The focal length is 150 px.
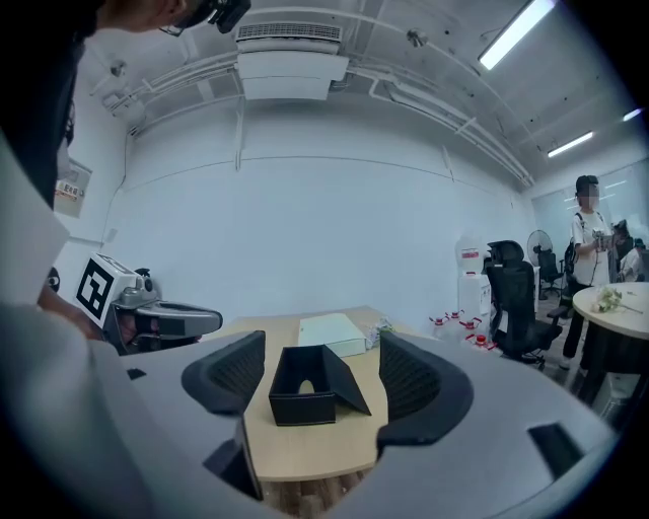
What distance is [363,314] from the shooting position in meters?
0.952

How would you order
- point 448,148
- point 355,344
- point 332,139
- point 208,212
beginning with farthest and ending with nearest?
point 448,148 > point 332,139 > point 208,212 > point 355,344

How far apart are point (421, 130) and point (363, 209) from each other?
5.888 feet

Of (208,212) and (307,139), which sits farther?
(307,139)

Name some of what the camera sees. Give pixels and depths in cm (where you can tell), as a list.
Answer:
- black box (302, 411)
- flat white box (334, 332): 56.7 cm

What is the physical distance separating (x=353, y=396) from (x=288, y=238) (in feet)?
3.547

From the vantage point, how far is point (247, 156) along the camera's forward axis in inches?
47.38

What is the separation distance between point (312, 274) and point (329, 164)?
101.9cm

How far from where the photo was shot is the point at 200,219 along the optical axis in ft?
3.553

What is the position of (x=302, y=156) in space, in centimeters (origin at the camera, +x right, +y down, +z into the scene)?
(-19.5, -94.4, 128.2)

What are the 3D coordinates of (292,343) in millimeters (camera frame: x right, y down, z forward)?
(-137, 383, 622)

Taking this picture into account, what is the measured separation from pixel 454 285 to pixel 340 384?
185.4cm

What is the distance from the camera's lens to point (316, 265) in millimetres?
1195

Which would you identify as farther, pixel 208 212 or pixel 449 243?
pixel 449 243

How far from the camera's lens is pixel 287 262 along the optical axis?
3.815ft

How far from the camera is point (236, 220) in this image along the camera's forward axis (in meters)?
1.134

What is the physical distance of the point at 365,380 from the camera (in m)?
0.352

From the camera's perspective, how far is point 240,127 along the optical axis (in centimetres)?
117.6
